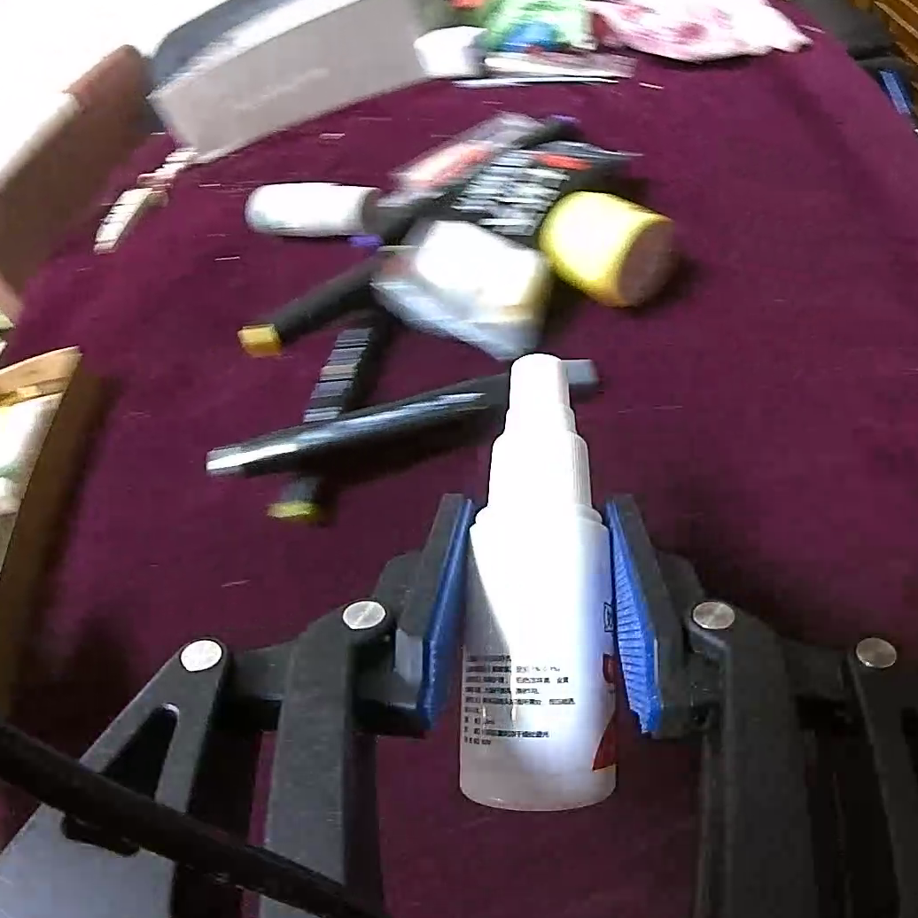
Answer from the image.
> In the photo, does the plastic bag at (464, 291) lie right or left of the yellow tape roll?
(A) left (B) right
(A)
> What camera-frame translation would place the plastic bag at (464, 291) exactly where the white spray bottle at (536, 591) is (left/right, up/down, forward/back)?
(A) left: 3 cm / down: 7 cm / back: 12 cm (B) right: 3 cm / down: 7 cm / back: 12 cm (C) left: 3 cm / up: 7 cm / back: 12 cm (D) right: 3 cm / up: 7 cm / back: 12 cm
(B)
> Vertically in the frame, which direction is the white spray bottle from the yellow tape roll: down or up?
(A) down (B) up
(A)
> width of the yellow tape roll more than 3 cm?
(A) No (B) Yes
(B)
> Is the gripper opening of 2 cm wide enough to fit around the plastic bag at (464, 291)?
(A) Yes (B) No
(B)
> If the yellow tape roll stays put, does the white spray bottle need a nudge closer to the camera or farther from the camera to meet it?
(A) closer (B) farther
(B)
